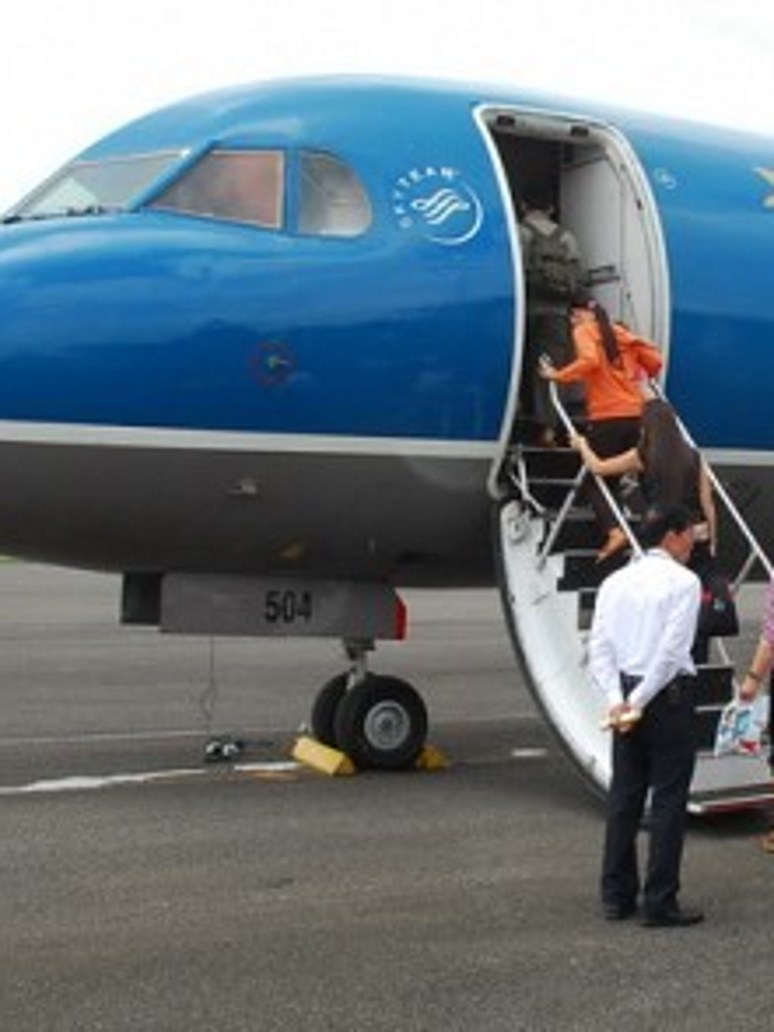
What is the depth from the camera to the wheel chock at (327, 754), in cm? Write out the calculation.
Edge pixels: (293, 741), (356, 772)
Physical span across the view ≈ 40.6 cm
Span in the image = √((356 − 293)² + (772 − 741)²) = 70 px
Focal length ≈ 1620 px
Distance = focal length × physical span ÷ span in the image = 1620 × 40.6 ÷ 70 = 939.6 cm
